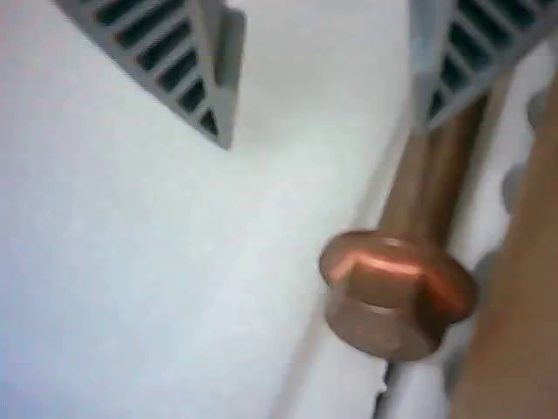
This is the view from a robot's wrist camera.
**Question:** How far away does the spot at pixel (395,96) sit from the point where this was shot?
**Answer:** roughly 12.6 cm

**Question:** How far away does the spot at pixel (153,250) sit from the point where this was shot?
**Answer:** roughly 14.6 cm

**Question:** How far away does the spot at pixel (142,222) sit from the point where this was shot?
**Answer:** roughly 14.4 cm

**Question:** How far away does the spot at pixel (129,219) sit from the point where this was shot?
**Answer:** roughly 14.5 cm

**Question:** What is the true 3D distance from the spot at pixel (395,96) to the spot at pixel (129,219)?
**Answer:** roughly 10.1 cm

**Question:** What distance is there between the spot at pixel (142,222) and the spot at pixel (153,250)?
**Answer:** roughly 1.1 cm

